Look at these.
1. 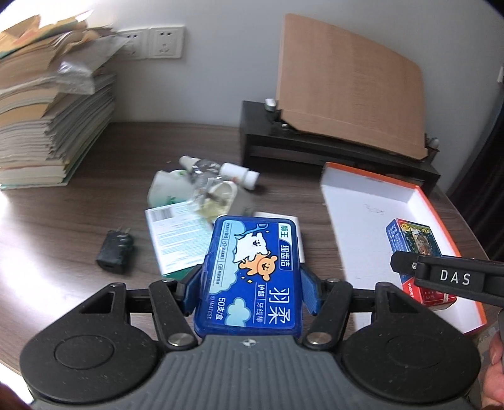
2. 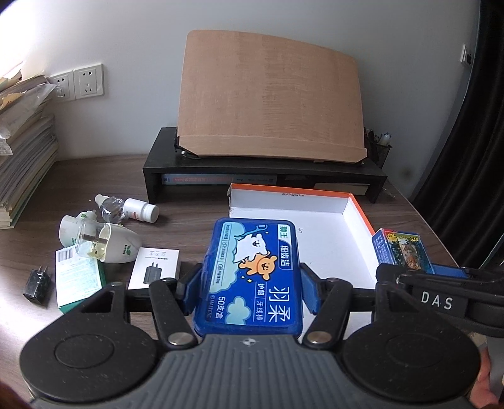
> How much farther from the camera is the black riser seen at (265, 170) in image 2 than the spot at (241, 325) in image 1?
275mm
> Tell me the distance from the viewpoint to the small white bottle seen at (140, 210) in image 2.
333mm
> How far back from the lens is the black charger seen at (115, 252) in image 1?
220mm
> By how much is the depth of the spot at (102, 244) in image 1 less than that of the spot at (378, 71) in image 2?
244mm
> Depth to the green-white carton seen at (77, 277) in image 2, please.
222mm
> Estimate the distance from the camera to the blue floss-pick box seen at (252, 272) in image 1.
127mm
